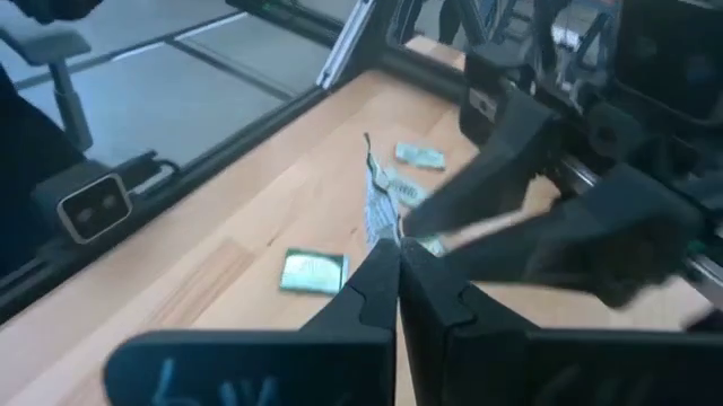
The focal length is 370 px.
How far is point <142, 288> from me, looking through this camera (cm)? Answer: around 25.8 cm
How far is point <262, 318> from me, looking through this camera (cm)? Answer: around 25.9 cm
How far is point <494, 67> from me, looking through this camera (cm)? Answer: around 19.4 cm
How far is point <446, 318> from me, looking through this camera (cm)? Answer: around 6.3 cm
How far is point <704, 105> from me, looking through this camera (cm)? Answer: around 13.2 cm
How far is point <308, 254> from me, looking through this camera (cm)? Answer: around 30.3 cm
